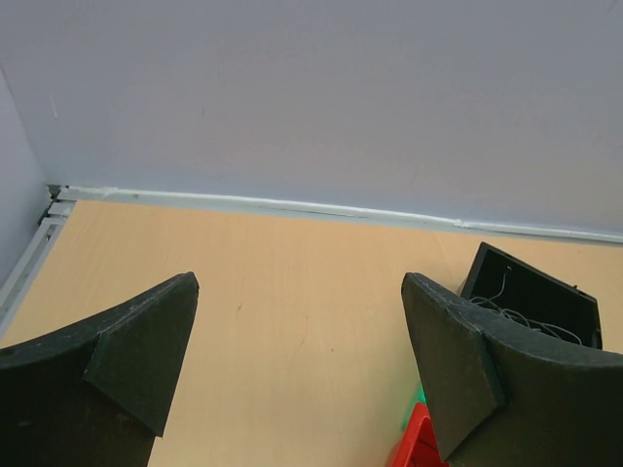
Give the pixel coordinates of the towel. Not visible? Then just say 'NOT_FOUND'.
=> NOT_FOUND
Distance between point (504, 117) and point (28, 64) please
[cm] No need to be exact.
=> About 57 cm
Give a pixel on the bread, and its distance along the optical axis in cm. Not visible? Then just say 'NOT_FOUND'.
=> NOT_FOUND
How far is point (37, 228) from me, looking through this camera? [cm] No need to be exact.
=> About 47 cm
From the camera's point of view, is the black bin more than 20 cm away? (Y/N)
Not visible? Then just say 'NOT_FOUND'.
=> Y
